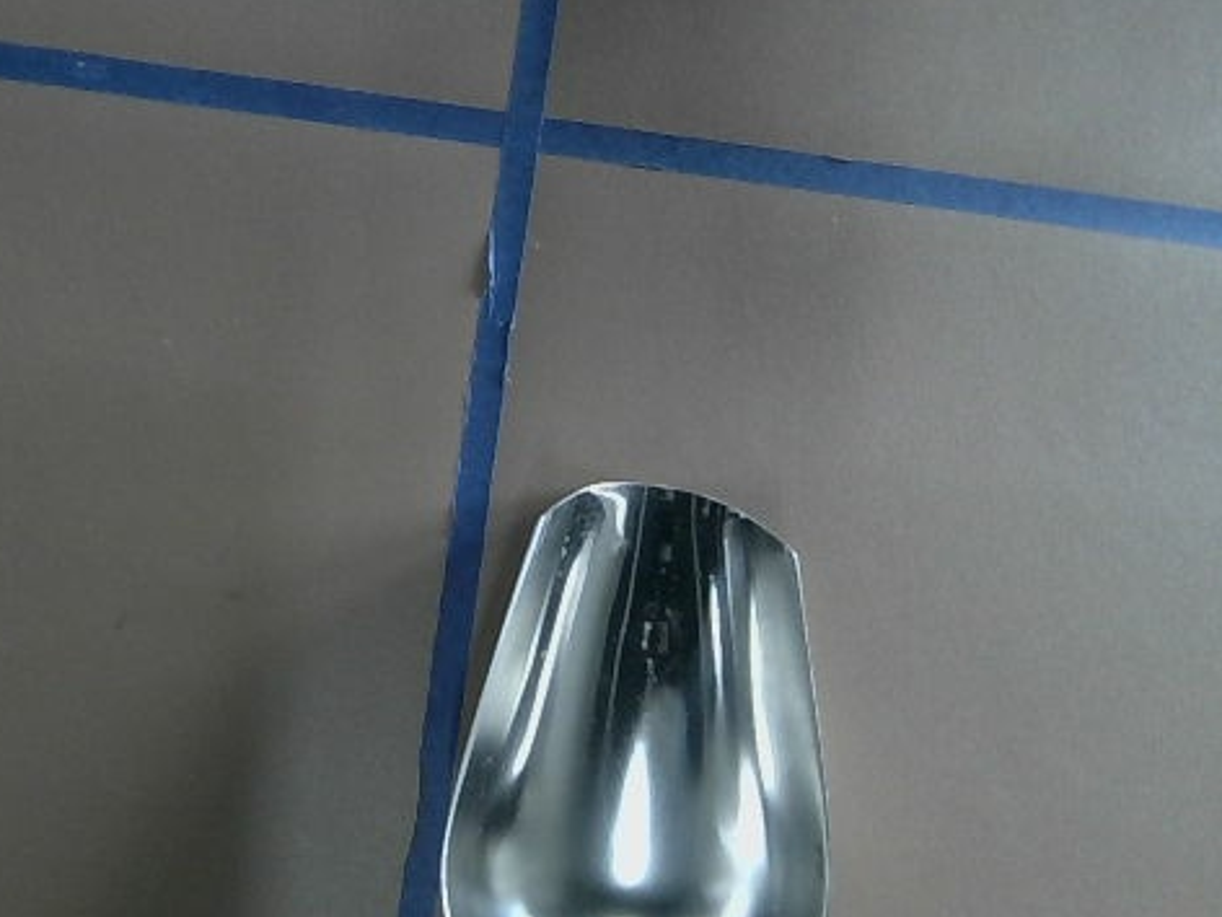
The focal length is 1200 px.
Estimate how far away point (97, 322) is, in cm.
33.0
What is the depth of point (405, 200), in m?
0.33
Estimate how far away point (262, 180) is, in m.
0.33
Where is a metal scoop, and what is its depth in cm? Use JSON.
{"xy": [638, 770], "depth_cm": 31.6}
